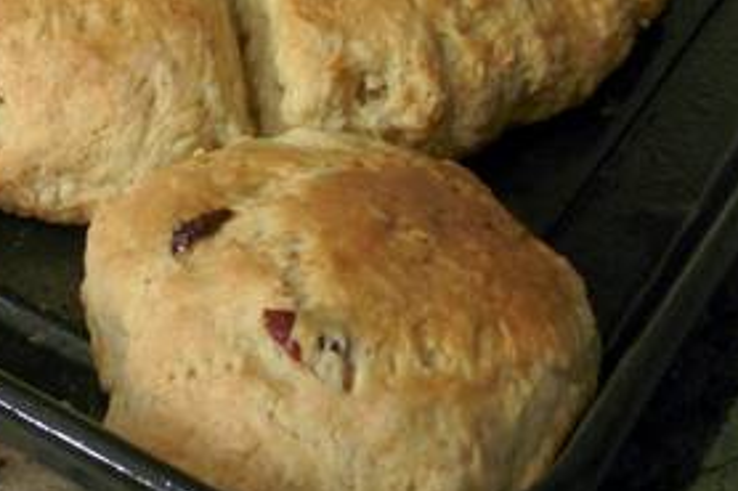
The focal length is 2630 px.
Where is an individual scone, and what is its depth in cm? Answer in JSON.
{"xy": [338, 330], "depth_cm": 44.5}
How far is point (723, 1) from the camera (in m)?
0.571
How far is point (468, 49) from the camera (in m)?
0.519
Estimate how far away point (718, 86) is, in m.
0.546
